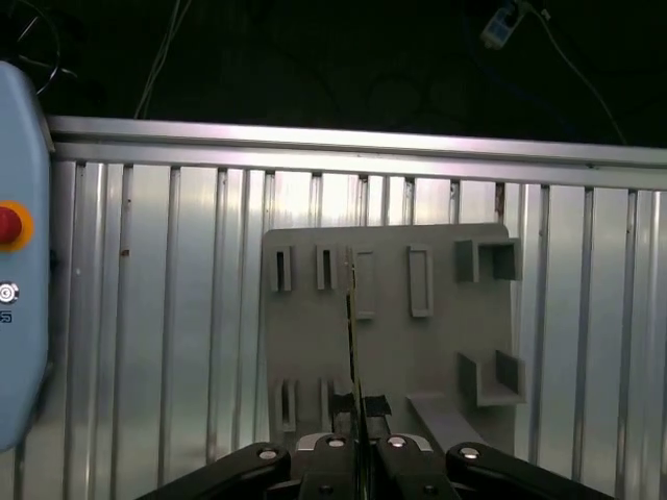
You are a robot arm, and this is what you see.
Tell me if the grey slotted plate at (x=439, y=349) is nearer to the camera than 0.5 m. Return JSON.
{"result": true}

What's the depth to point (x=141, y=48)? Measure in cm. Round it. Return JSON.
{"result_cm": 117}

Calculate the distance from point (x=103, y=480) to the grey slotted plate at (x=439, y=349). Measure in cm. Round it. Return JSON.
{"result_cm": 30}

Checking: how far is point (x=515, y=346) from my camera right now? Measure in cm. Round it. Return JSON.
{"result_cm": 36}

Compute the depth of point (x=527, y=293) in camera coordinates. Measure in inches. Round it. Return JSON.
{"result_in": 14}

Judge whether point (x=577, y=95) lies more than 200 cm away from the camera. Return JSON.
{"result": false}

